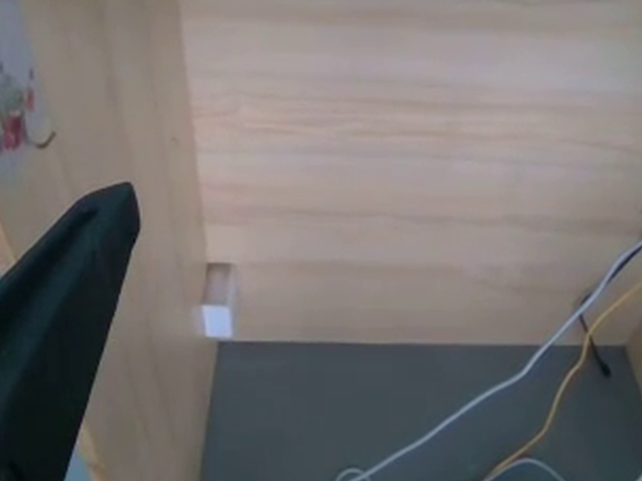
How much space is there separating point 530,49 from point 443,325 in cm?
53.4

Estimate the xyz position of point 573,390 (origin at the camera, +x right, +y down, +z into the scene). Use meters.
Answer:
(0.429, 0.257, 1.198)

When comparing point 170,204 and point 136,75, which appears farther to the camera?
point 170,204

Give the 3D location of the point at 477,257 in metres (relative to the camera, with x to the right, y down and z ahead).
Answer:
(0.243, 0.029, 1.095)

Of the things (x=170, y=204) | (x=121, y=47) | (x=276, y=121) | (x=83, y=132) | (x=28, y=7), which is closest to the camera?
(x=28, y=7)

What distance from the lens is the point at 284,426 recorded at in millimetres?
1139

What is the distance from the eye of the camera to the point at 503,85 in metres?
0.866

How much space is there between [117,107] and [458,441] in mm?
825

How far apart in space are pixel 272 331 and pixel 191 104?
0.473 m

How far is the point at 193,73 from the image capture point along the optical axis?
848mm

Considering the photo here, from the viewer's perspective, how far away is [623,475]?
3.661ft

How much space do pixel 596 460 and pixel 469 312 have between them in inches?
12.01

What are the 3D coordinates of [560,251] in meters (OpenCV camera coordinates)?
(0.369, 0.019, 1.085)

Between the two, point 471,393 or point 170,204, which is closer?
point 170,204

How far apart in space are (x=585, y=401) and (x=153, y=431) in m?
0.770

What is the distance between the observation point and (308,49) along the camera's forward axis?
2.716 ft

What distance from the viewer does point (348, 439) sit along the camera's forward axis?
1.131 metres

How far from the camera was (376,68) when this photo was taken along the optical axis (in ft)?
2.776

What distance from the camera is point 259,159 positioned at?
0.944 m

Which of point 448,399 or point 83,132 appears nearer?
point 83,132

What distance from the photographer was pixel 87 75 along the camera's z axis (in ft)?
1.464

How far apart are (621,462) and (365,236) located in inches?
21.81

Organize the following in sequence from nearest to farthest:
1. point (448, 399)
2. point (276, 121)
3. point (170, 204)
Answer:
1. point (170, 204)
2. point (276, 121)
3. point (448, 399)
